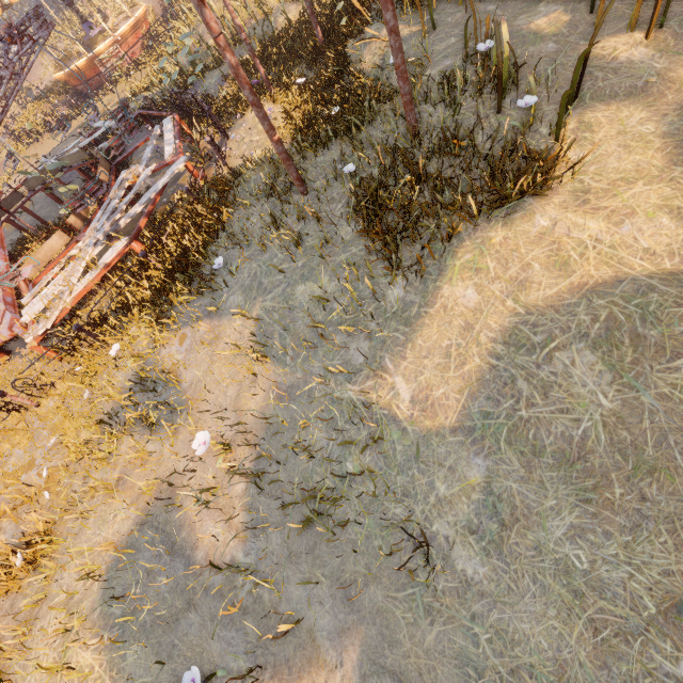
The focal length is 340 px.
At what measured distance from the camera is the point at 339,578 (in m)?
3.52

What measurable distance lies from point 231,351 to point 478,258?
12.3 feet

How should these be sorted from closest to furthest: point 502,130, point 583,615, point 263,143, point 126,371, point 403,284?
point 583,615 < point 403,284 < point 502,130 < point 126,371 < point 263,143

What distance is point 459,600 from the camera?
2969 millimetres

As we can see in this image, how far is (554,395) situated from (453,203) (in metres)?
2.75

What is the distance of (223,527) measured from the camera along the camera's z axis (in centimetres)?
444

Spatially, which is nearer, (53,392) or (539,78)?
(539,78)

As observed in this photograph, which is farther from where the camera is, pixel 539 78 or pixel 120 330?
pixel 120 330

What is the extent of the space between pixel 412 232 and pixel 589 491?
10.8 ft

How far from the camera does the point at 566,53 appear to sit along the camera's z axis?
5.45 m

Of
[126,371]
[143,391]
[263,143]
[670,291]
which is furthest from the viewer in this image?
[263,143]

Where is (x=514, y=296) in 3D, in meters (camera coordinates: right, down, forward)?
(1.98, -0.52, 3.89)

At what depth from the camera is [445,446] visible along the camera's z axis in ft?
11.6

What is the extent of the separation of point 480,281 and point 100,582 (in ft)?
20.7

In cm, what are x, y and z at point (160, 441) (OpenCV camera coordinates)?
(-288, 159, 545)

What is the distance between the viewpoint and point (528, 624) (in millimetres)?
2695

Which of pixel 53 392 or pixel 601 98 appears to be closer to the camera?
pixel 601 98

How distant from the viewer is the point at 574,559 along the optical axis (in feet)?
8.98

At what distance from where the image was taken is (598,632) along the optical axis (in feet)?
8.22

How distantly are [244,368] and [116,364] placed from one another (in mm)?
3422

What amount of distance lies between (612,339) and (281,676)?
4620 mm

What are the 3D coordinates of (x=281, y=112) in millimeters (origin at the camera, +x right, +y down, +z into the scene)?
(-1734, -6583, 9820)

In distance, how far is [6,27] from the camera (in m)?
9.23
